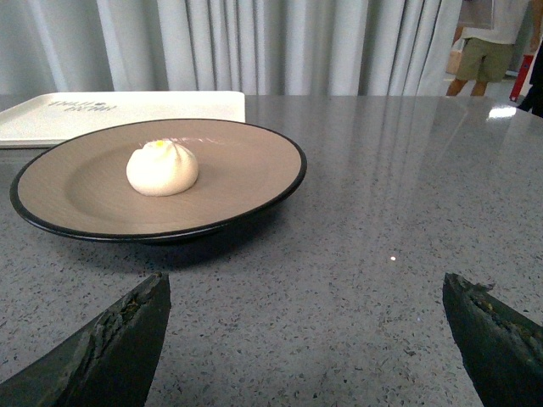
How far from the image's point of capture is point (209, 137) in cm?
35.6

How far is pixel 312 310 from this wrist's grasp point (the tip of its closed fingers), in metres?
0.111

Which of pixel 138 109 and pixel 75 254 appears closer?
pixel 75 254

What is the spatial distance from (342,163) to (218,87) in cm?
39.9

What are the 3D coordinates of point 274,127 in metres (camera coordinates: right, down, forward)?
(0.004, -0.120, 0.507)

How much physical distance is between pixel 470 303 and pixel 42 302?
22.9 cm

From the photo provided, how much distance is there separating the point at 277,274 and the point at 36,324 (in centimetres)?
14.5

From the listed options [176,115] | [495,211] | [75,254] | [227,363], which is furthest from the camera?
[176,115]

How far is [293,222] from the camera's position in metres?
0.285

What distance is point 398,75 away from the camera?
2.267 feet

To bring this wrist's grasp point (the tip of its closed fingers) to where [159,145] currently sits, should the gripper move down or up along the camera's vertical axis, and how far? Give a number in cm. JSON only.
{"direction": "up", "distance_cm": 7.2}

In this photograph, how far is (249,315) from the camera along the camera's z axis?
0.199 m

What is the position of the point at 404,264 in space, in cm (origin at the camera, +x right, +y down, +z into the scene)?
(9.5, 4.0, 24.0)

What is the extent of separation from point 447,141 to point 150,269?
0.426 meters

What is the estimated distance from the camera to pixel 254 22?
624 millimetres

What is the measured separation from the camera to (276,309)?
203 mm

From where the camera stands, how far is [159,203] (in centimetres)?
26.9

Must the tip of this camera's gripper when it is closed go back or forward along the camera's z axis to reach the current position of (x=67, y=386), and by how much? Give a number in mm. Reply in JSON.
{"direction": "back", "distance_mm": 42}

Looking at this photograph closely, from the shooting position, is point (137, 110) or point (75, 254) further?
point (137, 110)

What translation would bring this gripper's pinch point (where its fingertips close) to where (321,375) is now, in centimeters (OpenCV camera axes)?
(1.7, 6.1, 6.7)

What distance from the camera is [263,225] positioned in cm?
28.2

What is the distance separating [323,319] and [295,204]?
0.434ft

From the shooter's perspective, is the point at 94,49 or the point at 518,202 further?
the point at 94,49

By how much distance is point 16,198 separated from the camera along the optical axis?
21.5 centimetres

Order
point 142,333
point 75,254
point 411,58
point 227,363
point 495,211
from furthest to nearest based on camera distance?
point 411,58, point 495,211, point 75,254, point 227,363, point 142,333

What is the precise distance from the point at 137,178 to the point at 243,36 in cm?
48.3

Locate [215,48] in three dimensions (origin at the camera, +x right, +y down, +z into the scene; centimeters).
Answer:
(-11.0, -30.8, 65.1)
